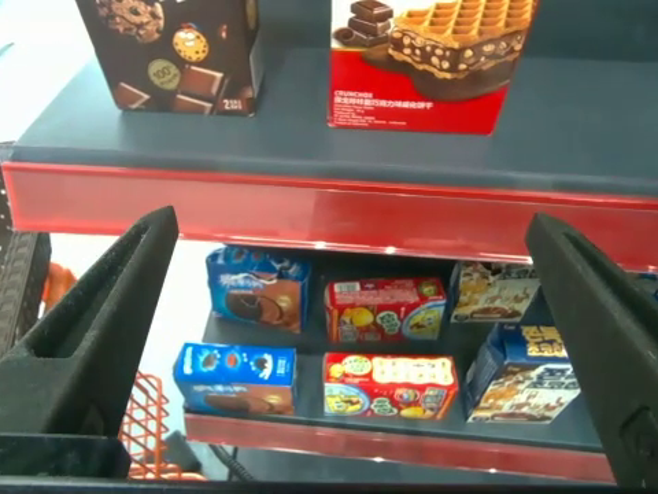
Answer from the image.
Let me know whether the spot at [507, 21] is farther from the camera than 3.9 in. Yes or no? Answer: Yes
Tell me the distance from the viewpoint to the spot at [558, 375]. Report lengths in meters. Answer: Maybe 0.459 m.
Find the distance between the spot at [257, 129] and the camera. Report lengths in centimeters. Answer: That's 25.8 cm.
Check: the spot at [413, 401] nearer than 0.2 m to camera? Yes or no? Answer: No
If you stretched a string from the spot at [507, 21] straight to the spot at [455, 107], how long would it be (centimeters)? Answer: I get 4.8 cm.
